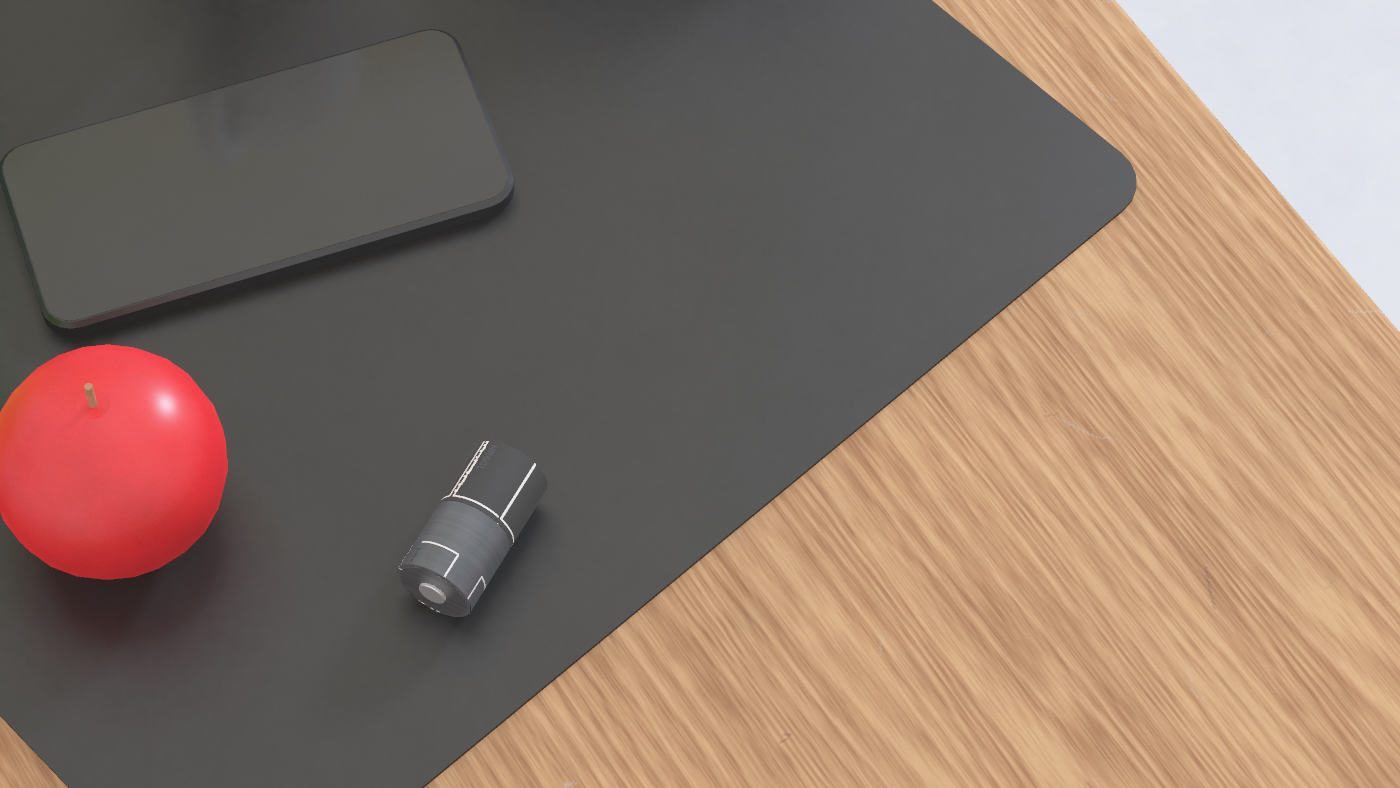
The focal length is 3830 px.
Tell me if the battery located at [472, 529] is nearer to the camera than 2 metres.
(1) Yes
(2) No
(1) Yes
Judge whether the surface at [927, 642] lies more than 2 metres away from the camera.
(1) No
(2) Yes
(1) No
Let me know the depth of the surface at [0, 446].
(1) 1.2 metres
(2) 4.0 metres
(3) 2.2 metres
(1) 1.2 metres
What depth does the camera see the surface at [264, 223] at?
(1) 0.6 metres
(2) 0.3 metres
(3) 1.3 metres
(3) 1.3 metres
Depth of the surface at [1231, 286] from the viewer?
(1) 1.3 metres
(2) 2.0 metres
(1) 1.3 metres
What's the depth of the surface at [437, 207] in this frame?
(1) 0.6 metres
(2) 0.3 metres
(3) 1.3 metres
(3) 1.3 metres
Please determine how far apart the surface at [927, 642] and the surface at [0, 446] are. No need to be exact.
0.3 metres
